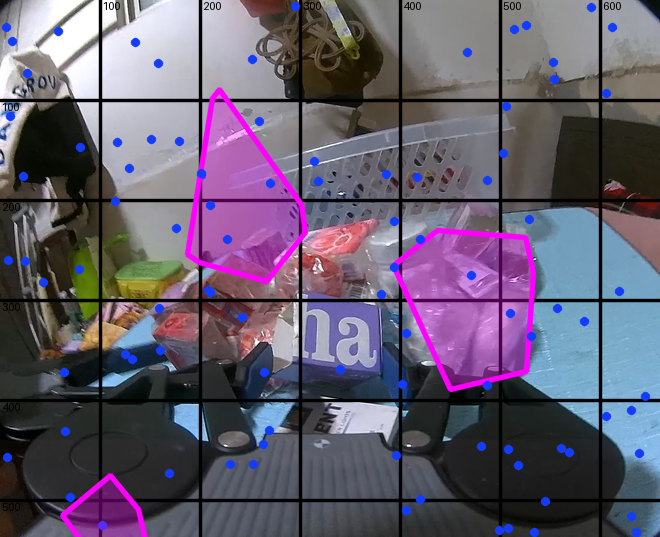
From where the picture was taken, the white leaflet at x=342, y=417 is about 13.8 cm away.
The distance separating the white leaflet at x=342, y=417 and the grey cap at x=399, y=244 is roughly 9.4 cm.
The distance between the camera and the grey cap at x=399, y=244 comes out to 16.2 cm.
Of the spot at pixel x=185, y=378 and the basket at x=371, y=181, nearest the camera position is the spot at pixel x=185, y=378.
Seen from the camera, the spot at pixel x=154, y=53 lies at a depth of 78.8 cm.
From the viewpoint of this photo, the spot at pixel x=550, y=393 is 11.9 cm away.
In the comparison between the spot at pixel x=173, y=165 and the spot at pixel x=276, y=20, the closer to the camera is the spot at pixel x=276, y=20.
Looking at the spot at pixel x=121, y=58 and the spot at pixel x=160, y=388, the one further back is the spot at pixel x=121, y=58.
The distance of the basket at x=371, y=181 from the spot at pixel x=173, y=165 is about 98.4 cm.
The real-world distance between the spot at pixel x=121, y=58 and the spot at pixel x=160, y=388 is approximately 137.2 cm.
